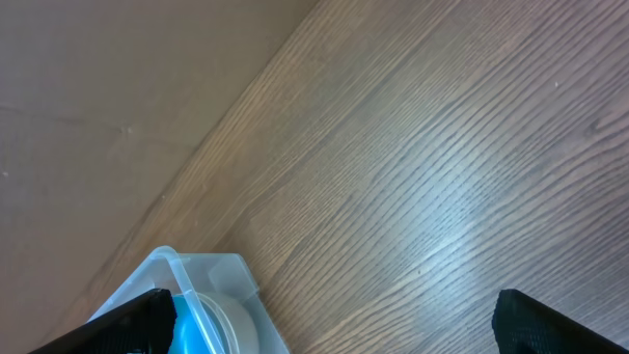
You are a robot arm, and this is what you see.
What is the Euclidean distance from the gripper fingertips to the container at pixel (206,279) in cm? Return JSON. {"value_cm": 43.3}
